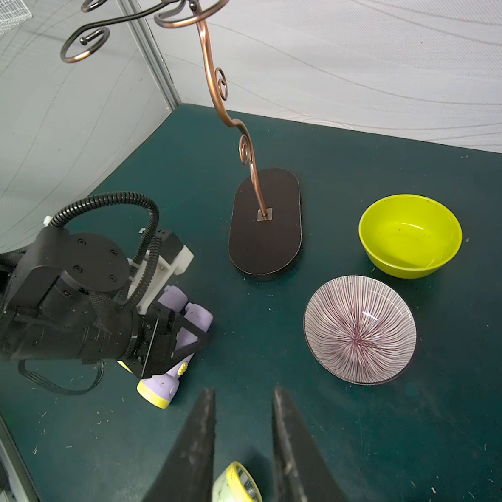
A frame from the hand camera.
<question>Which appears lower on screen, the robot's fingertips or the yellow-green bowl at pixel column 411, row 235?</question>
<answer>the robot's fingertips</answer>
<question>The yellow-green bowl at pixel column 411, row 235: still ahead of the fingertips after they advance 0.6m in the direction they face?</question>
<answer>no</answer>
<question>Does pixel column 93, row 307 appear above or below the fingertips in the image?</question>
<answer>above</answer>
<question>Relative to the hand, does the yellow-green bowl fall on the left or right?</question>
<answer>right</answer>
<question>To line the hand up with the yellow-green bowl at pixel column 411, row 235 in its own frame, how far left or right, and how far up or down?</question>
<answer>0.244m to the right, 0.089m down</answer>
